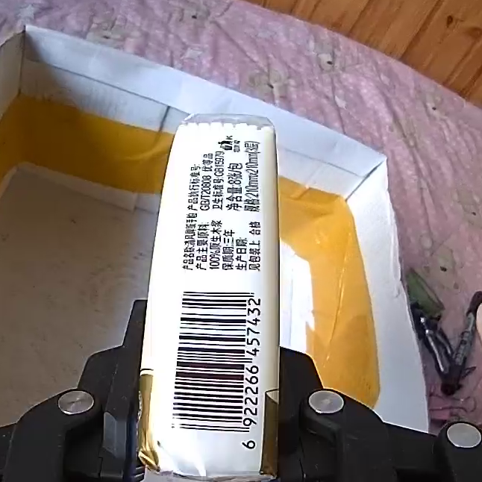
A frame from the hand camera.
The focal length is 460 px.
> How much jaw opening does the tissue pack require? A rough figure will do.
about 2 centimeters
> The big box vs the tissue pack, which is nearer the lens?
the tissue pack
